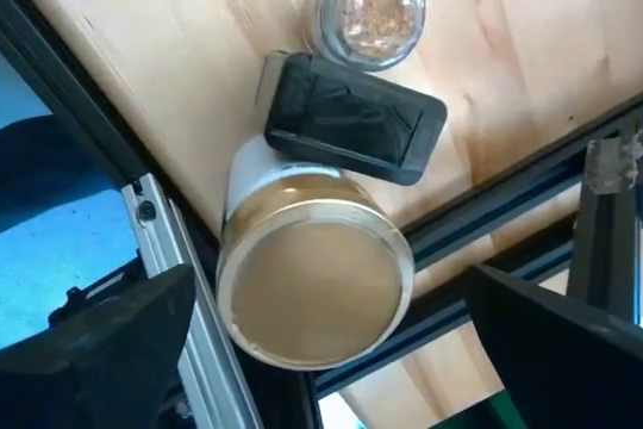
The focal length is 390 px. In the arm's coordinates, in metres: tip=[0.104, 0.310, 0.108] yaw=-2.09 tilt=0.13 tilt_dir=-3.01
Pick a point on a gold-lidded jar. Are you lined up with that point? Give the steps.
Gold-lidded jar: at (313, 280)
Where the gripper would land: (337, 277)
Offset right in the picture ≈ -0.006 m
Offset up in the picture ≈ -0.001 m
Picture right, in the arm's axes = (cos(yaw), sin(yaw)) = (cos(-2.09), sin(-2.09)) = (-0.496, -0.868)
Picture up, in the arm's axes = (-sin(yaw), cos(yaw)) = (0.868, -0.496)
Move = offset right × picture right + offset up × picture up = -0.006 × (-0.496, -0.868) + (-0.001) × (0.868, -0.496) = (0.002, 0.006) m
Goal = tip + move = (0.104, 0.310) + (0.002, 0.006) = (0.106, 0.316) m
Length of the move = √(0.002² + 0.006²) = 0.006 m
Lined up (within 0.02 m)? 0.006 < 0.02, so yes
